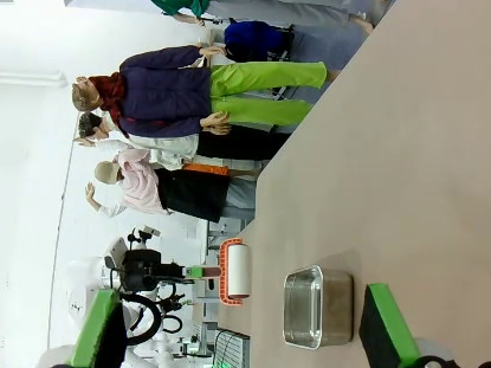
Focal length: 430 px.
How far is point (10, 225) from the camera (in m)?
4.34
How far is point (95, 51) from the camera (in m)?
4.49
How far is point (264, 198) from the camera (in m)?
1.22
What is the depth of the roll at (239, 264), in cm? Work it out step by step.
Real size ≈ 10.4 cm
Edges: (239, 244), (239, 297)
Size in the image = 297 - 244 = 53 px
Depth = focal length × real size / size in the image = 430 × 10.4 / 53 = 84.4 cm
